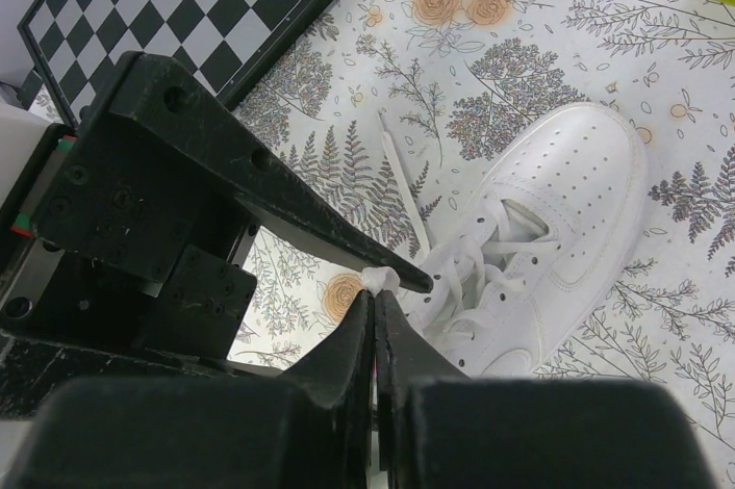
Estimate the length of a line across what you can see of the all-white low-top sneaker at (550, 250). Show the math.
Actual size ≈ 9.2 cm
Opposite edges: (474, 194), (606, 291)
Apparent size = √((606 - 474)² + (291 - 194)²) = 164 px
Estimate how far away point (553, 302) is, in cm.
23.7
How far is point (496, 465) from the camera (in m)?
0.030
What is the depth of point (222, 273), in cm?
17.7
